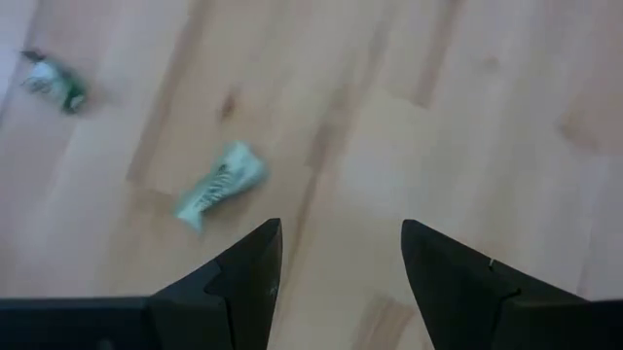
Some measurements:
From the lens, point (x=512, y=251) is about 9 in away.
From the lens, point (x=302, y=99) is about 9 in away.
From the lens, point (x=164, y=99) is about 9 in away.
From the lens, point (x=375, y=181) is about 9 in away.
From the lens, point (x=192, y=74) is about 9 in away.
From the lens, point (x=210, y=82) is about 9 in away.
